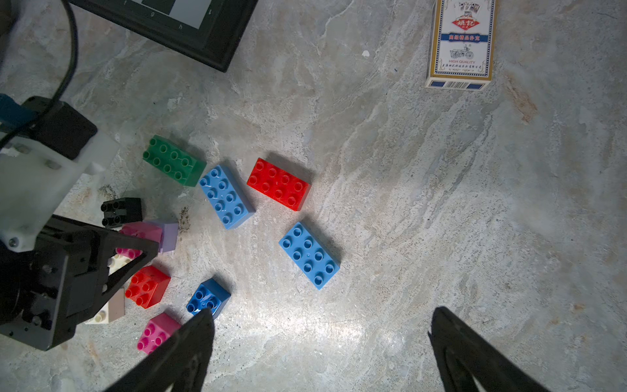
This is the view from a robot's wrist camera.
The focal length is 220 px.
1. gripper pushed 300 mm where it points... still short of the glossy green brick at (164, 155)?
No
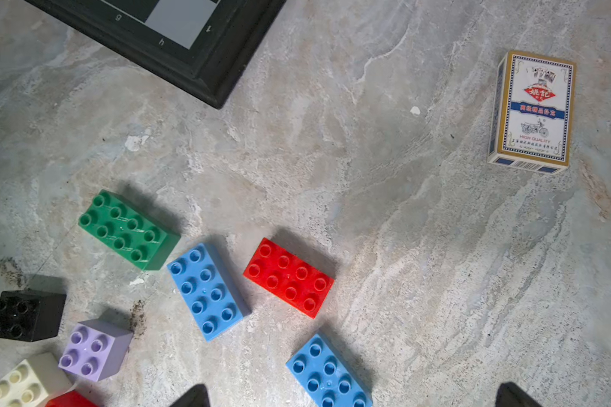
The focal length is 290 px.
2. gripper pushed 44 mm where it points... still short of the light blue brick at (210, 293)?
Yes
